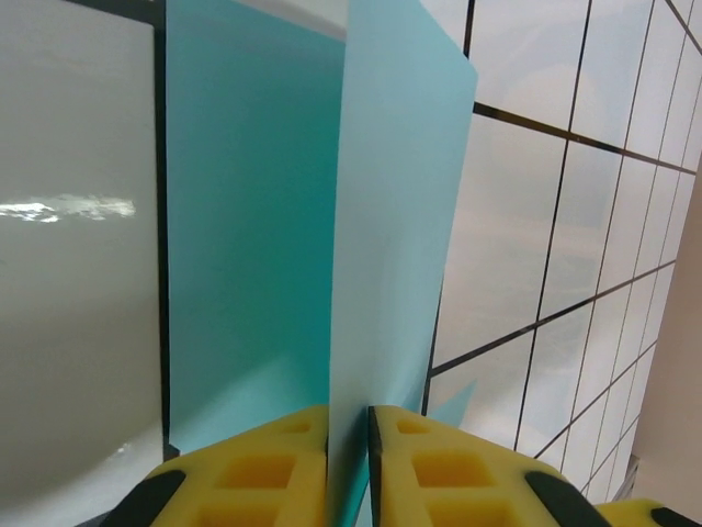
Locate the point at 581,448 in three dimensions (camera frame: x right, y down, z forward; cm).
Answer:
(19.9, 15.6, 36.8)

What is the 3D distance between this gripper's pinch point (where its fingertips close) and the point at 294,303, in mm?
35

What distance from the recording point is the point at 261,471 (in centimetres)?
7.1

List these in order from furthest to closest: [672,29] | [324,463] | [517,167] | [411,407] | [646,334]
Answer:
1. [646,334]
2. [672,29]
3. [517,167]
4. [411,407]
5. [324,463]

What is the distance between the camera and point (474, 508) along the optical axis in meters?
0.06

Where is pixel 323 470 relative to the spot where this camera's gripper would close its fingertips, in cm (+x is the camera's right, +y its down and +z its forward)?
(-0.5, -0.4, -2.9)

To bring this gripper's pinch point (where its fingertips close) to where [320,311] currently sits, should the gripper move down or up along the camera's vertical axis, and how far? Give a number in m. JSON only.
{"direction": "up", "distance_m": 0.022}

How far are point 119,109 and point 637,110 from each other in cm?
32.5

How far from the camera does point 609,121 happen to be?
0.25 meters

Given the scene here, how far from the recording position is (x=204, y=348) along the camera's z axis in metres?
0.10

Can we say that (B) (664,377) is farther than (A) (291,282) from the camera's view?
Yes

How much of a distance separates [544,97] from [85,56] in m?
0.18

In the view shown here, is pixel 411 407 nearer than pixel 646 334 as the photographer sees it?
Yes

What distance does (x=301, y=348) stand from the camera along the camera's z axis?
0.12m

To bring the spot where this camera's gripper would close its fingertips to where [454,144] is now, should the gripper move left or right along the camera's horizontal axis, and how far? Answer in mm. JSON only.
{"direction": "right", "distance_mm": 35}

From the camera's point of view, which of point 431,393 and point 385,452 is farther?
point 431,393

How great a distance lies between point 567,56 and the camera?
7.76 inches

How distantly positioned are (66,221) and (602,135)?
27.3cm

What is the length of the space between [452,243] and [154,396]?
112 mm

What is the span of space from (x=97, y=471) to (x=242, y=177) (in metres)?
0.07

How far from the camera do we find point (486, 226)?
17.7 cm

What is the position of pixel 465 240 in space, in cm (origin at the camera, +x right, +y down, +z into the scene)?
(4.5, -1.0, 16.7)

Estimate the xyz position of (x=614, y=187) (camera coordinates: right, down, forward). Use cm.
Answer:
(17.6, -5.2, 28.5)

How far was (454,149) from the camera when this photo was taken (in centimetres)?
14.9

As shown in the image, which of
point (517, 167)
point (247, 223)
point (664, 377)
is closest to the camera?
point (247, 223)

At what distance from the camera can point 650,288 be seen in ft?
1.43

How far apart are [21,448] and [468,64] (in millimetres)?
156
